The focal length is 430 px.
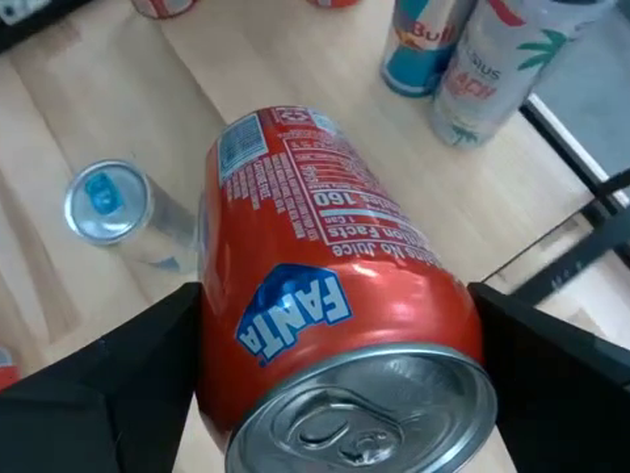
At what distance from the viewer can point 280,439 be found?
0.077m

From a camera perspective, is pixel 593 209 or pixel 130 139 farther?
pixel 130 139

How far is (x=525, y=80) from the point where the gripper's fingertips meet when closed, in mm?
199

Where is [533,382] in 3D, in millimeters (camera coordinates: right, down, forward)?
(40, 27, 79)

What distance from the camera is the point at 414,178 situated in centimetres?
33.0

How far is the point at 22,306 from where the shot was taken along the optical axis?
14.13 inches

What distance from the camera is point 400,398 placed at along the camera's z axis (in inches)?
3.06

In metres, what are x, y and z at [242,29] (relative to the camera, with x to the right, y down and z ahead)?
(-0.062, -0.177, 0.360)

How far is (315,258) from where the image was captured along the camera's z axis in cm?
7.7

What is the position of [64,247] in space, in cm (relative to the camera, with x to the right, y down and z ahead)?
(-22.1, 1.0, 36.9)

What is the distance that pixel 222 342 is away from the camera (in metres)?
0.078

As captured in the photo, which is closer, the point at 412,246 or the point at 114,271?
the point at 412,246

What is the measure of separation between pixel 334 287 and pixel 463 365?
0.088 ft

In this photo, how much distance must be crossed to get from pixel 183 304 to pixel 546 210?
1.014 feet

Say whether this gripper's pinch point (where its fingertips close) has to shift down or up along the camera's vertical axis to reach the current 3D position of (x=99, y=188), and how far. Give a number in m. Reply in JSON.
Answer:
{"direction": "up", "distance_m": 0.045}

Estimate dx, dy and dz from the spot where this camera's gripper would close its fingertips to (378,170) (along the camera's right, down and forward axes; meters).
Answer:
(0.042, -0.069, 0.222)

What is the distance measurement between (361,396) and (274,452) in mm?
20

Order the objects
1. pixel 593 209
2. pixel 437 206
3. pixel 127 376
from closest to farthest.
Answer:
1. pixel 127 376
2. pixel 437 206
3. pixel 593 209

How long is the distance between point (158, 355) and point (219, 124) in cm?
34.5

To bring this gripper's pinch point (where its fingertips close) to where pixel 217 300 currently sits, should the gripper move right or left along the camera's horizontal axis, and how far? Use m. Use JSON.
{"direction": "left", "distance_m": 0.027}

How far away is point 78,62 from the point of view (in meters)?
0.408

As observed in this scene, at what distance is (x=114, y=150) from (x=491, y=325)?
384 millimetres

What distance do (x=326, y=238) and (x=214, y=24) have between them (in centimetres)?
34.7

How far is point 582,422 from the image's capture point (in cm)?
6.8

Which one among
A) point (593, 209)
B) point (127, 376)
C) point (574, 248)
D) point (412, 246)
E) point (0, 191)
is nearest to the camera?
point (127, 376)

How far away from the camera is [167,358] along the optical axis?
78 millimetres

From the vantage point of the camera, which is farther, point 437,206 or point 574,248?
point 437,206
